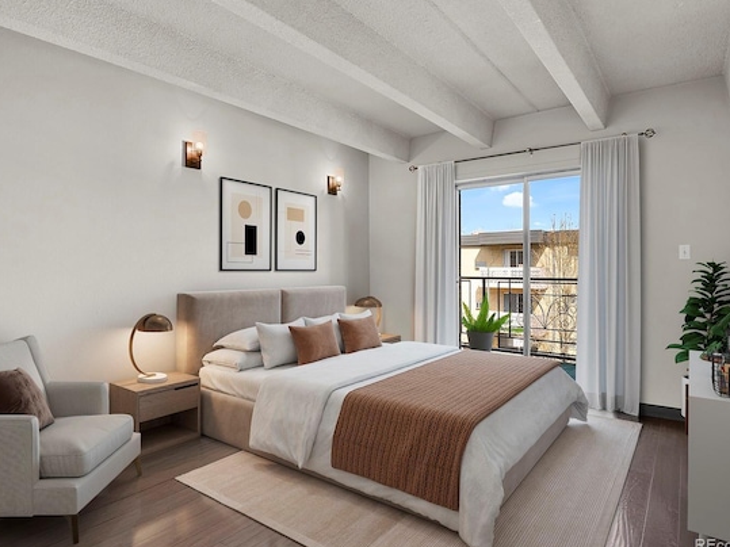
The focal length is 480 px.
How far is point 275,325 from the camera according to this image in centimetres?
395

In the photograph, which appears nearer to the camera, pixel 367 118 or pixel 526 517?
pixel 526 517

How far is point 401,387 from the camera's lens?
3027 millimetres

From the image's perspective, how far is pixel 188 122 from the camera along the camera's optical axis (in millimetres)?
3955

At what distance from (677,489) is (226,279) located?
3.58m

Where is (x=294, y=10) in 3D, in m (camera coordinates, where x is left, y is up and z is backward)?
(0.38, 1.43, -2.60)

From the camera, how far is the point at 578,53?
340cm

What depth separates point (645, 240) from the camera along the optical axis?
4.33m

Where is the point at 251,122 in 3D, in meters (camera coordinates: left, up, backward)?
(1.07, 1.41, -4.47)

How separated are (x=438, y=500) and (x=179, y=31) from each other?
10.5ft

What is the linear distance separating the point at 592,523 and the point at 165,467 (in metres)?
2.56

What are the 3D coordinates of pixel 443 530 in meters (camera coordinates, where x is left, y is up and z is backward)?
(-0.40, -1.30, -2.49)

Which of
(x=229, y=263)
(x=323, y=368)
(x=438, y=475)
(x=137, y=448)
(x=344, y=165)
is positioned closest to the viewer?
(x=438, y=475)

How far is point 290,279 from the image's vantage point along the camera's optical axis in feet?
16.2

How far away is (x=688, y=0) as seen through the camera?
115 inches

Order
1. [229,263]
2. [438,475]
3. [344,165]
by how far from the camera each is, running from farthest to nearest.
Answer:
[344,165]
[229,263]
[438,475]

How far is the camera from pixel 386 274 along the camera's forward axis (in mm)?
5938

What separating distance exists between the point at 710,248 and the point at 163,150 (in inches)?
177

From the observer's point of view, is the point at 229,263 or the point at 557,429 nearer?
the point at 557,429

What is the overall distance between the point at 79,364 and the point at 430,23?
10.8 feet

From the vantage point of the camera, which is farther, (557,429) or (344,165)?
(344,165)

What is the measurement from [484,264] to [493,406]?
3.35 m

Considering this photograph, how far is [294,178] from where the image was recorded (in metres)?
4.96
